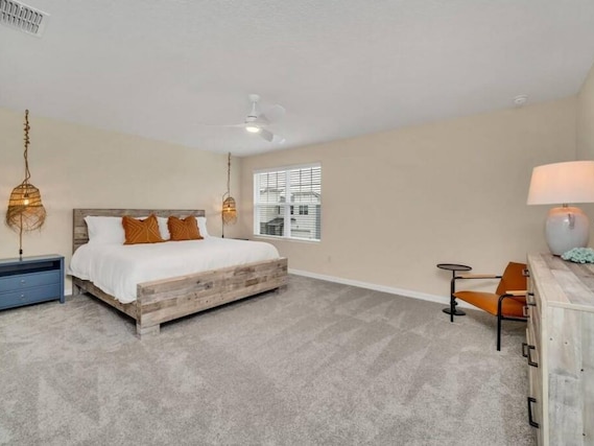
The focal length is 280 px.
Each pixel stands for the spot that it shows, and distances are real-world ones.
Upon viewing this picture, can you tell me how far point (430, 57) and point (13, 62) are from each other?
337 centimetres

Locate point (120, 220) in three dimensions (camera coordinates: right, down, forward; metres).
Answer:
(-2.53, -0.03, 4.14)

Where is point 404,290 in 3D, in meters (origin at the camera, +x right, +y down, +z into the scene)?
(1.52, 0.95, 3.88)

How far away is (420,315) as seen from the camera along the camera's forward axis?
311 centimetres

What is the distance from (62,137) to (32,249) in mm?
1519

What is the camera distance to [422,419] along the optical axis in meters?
1.57

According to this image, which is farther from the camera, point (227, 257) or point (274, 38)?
point (227, 257)

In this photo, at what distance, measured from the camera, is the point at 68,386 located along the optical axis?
6.22 feet

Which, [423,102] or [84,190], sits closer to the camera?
[423,102]

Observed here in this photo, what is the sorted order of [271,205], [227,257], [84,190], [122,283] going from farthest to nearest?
[271,205] → [84,190] → [227,257] → [122,283]

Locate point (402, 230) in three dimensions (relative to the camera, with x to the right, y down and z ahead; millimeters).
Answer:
(1501, 102, 3903)

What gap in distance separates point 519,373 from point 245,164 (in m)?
5.47

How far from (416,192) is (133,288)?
349cm

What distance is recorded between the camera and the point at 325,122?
3.70 metres

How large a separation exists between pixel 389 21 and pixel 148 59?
1837 millimetres

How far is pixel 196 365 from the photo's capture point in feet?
7.07

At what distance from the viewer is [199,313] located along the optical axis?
10.6 feet

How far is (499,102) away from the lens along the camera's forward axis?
2938 millimetres

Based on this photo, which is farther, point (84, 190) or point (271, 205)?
point (271, 205)

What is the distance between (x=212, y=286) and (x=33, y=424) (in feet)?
5.56

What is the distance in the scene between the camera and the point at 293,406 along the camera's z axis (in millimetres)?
1691

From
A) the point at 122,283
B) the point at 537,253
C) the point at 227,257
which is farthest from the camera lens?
the point at 227,257

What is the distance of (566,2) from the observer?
5.14 ft
